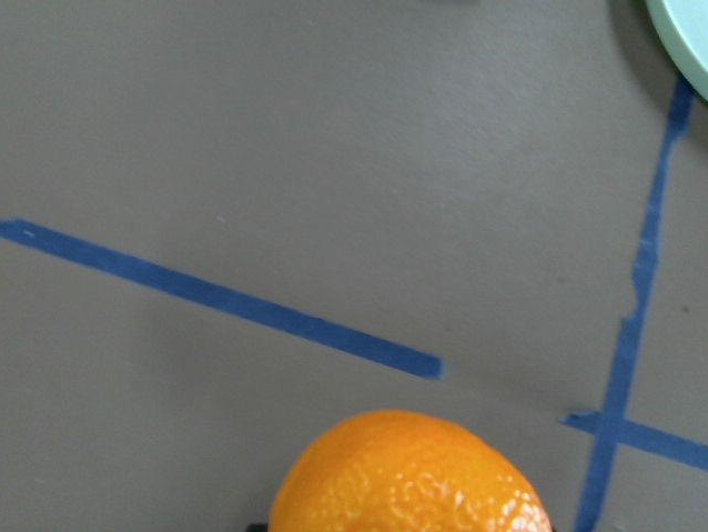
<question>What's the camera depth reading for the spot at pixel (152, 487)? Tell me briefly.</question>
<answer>18.8 cm.</answer>
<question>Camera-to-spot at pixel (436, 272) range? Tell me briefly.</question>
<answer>I'd say 20.3 cm.</answer>
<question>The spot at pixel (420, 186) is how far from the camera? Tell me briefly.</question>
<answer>20.7 cm or so.</answer>
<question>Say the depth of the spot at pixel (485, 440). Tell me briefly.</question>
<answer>About 19.9 cm from the camera.</answer>
